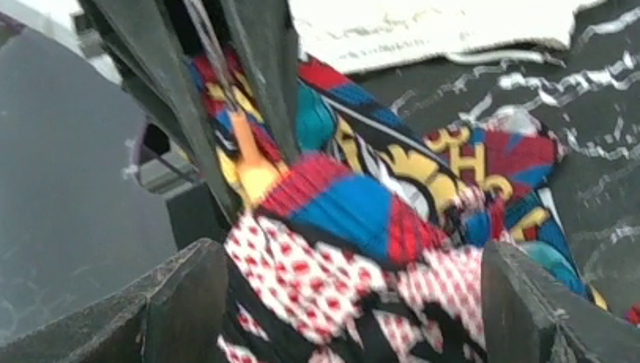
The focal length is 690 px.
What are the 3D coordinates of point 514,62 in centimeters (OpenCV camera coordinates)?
(16.5, -10.1, 56.5)

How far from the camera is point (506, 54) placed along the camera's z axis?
0.569 meters

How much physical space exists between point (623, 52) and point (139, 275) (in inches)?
17.75

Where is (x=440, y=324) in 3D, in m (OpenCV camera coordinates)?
(0.028, 0.033, 0.157)

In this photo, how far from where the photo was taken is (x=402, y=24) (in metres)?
0.592

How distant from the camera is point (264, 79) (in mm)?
212

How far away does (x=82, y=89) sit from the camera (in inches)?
29.02

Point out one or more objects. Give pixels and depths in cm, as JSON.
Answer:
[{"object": "shorts", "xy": [379, 325], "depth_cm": 16.0}]

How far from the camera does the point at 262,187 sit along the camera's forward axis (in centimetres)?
19.8

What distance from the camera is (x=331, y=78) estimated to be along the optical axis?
410 millimetres

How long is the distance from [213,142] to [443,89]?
0.399 meters

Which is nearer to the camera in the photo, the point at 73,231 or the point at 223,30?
the point at 223,30

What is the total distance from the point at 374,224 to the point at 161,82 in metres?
0.082

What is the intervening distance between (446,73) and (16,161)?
44.8 cm

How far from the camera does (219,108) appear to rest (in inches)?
8.43

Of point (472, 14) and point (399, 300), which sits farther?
point (472, 14)

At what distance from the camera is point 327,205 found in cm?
17.4

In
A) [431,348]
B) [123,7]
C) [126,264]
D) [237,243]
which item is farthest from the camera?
[126,264]
